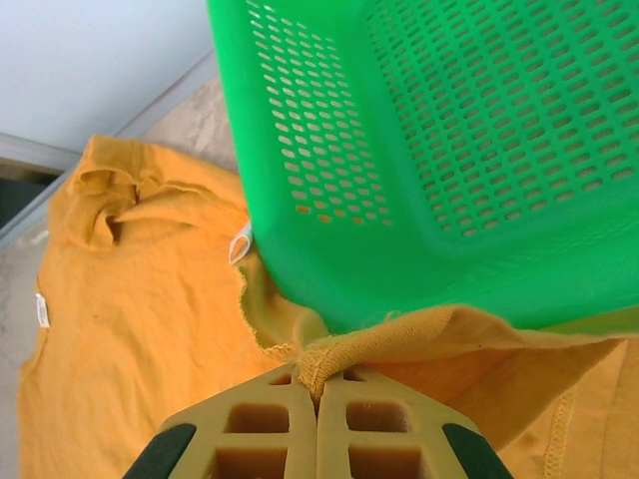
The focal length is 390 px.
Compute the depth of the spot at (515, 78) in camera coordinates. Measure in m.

approx. 0.204 metres

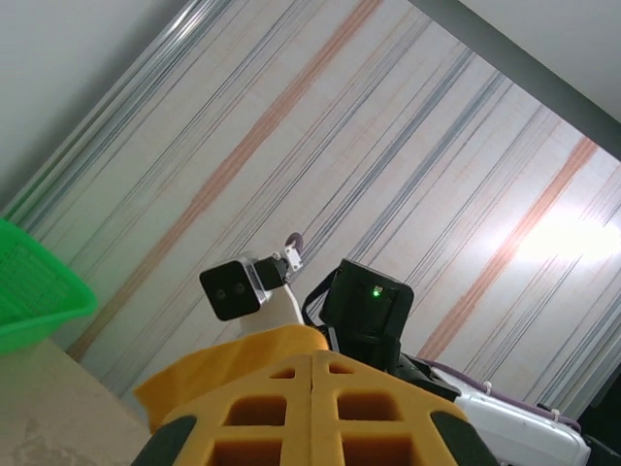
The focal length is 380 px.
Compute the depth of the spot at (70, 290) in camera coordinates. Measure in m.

approx. 0.651 metres

